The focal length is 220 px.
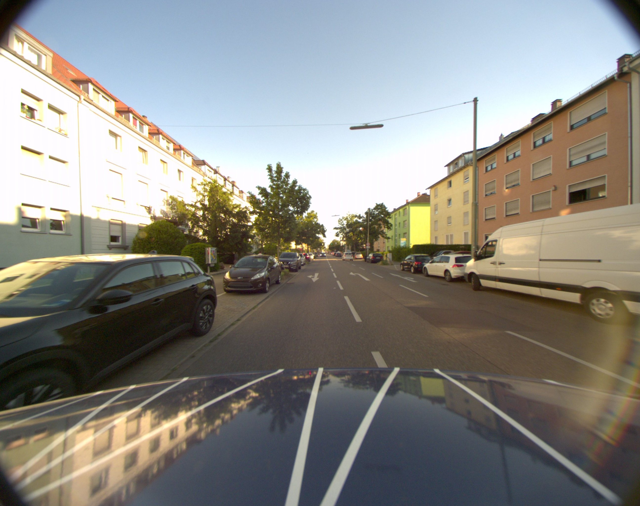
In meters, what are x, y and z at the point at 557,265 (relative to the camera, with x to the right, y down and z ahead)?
(6.29, 0.27, 5.99)

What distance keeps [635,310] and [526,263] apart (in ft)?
8.53

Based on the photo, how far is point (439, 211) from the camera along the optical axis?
36060mm

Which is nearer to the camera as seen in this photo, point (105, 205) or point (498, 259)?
point (498, 259)

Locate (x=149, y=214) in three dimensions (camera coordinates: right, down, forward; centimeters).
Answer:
(-1427, -340, 1863)

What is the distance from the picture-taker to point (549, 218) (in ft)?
60.2

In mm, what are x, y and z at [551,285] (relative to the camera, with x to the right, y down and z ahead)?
(6301, 821, 6157)

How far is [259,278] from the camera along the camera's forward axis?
8.46 m

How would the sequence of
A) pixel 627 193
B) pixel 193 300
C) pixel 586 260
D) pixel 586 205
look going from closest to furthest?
pixel 193 300 → pixel 586 260 → pixel 627 193 → pixel 586 205

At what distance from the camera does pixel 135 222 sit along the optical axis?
1733 cm

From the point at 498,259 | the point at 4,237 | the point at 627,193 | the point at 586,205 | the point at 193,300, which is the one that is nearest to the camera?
the point at 193,300

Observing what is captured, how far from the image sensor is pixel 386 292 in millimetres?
9237

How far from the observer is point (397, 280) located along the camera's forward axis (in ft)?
45.0

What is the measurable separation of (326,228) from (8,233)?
3687cm

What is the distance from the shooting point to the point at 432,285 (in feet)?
39.8

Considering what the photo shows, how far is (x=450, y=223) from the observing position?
32.9 m

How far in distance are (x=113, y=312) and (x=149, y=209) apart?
20.7 m

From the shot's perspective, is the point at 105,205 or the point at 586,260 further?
the point at 105,205

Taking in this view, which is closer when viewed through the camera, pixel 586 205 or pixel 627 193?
pixel 627 193

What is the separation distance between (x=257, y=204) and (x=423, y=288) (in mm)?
9934

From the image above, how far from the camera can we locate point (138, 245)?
15328 mm

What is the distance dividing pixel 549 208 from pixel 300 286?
21738mm

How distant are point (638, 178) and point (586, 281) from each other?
15.4 metres
